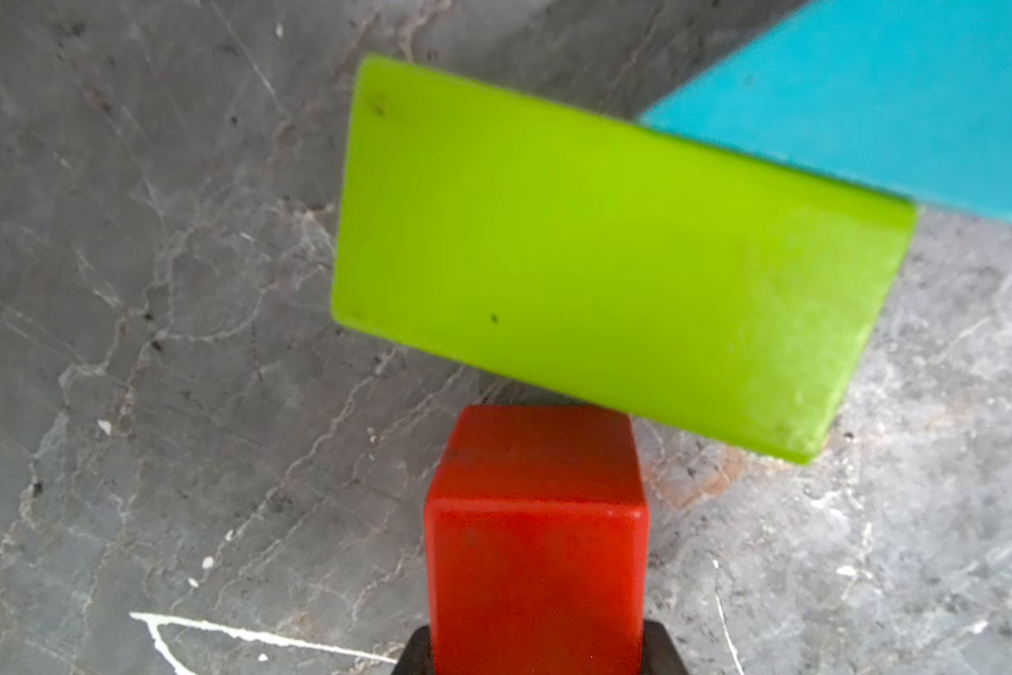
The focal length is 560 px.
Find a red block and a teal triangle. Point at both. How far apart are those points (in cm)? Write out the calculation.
Red block: at (535, 511), depth ≈ 7.2 cm
Teal triangle: at (950, 62), depth ≈ 5.1 cm
Offset in the image plane ≈ 5.8 cm
Depth offset = 7.2 - 5.1 = 2.1 cm
Distance = √(offset in the image plane² + depth offset²) = √(5.8² + 2.1²) = 6.2 cm
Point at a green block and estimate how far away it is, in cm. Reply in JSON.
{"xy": [605, 251], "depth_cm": 6.0}
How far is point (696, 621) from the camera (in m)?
0.108
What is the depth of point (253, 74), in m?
0.090
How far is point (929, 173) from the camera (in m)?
0.054
